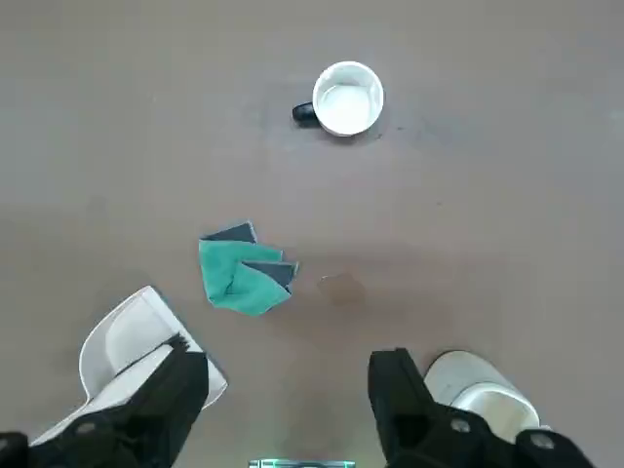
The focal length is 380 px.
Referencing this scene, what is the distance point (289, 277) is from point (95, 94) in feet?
1.38

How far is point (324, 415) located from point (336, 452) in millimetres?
80

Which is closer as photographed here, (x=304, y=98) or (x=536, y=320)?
(x=304, y=98)

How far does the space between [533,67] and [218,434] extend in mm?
817

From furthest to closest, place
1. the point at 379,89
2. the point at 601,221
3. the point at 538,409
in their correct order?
the point at 538,409 → the point at 601,221 → the point at 379,89

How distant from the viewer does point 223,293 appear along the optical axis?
627 millimetres

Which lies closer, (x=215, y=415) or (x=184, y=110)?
(x=184, y=110)

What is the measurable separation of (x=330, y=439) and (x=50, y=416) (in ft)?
1.68

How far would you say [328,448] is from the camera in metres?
0.69

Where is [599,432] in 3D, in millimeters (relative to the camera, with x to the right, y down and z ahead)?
(521, 357, 688)

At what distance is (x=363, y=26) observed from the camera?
569 mm

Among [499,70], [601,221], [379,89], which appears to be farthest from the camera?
[601,221]

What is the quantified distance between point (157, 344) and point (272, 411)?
237 millimetres

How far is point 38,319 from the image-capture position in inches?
25.51

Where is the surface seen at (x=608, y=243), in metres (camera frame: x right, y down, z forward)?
(0.494, 0.009, 0.628)

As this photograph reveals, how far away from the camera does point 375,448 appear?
2.274ft

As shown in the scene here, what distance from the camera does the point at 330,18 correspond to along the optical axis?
0.57 metres

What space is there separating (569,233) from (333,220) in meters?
0.40

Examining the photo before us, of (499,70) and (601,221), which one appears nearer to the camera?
(499,70)

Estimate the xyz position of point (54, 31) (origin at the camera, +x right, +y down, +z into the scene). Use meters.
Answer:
(-0.397, -0.314, 0.569)

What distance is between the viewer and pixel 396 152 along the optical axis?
60.2 cm

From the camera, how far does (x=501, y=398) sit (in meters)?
0.53

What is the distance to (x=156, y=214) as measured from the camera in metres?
0.62
